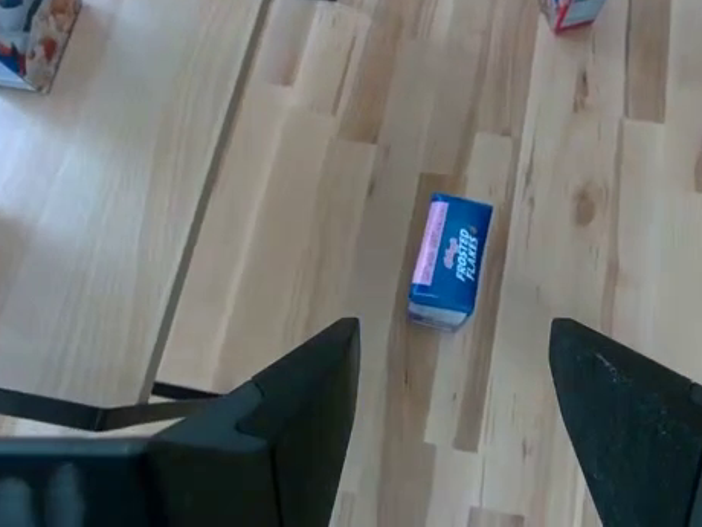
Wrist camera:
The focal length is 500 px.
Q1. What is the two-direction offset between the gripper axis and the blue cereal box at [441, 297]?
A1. Right 0.2 inches, down 2.8 inches.

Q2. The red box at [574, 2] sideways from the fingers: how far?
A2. Right 5.3 inches.

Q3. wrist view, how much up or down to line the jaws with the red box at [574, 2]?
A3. Up 4.8 inches.

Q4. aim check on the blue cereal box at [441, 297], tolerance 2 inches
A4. No.

